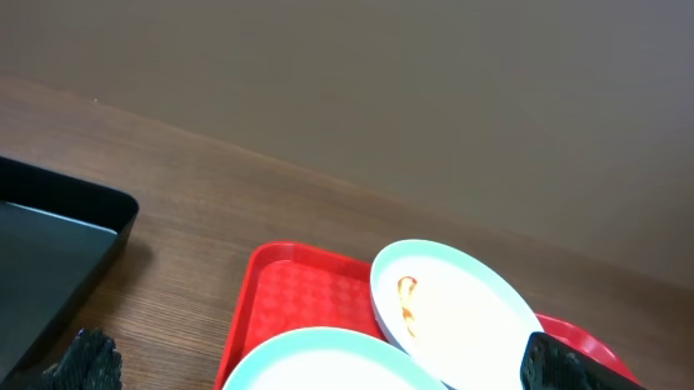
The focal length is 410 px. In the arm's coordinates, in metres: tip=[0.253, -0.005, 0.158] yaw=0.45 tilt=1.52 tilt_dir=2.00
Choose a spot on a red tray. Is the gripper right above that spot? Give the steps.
Red tray: pixel (308, 284)
Where the gripper would land: below the picture
Offset right in the picture ≈ 0.046 m
Offset up in the picture ≈ 0.235 m
Picture right, in the arm's axes = (cos(yaw), sin(yaw)) = (cos(0.45), sin(0.45)) = (0.900, 0.435)
Picture up, in the arm's axes = (-sin(yaw), cos(yaw)) = (-0.435, 0.900)
Move = offset right * picture right + offset up * picture up = 0.046 * (0.900, 0.435) + 0.235 * (-0.435, 0.900) = (-0.061, 0.232) m
New position = tip + move = (0.253, -0.005) + (-0.061, 0.232) = (0.192, 0.227) m
Distance to move = sqrt((-0.061)^2 + 0.232^2) = 0.240 m
Lined up (within 0.02 m)? 0.240 >= 0.02, so no
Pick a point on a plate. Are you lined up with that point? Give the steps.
Plate: pixel (347, 386)
Where the gripper would land: below the picture
Offset right in the picture ≈ 0.080 m
Offset up in the picture ≈ 0.131 m
Picture right, in the arm's axes = (cos(yaw), sin(yaw)) = (cos(0.45), sin(0.45)) = (0.900, 0.435)
Picture up, in the arm's axes = (-sin(yaw), cos(yaw)) = (-0.435, 0.900)
Move = offset right * picture right + offset up * picture up = 0.080 * (0.900, 0.435) + 0.131 * (-0.435, 0.900) = (0.015, 0.153) m
New position = tip + move = (0.253, -0.005) + (0.015, 0.153) = (0.268, 0.148) m
Distance to move = sqrt(0.015^2 + 0.153^2) = 0.154 m
Lined up (within 0.02 m)? 0.154 >= 0.02, so no
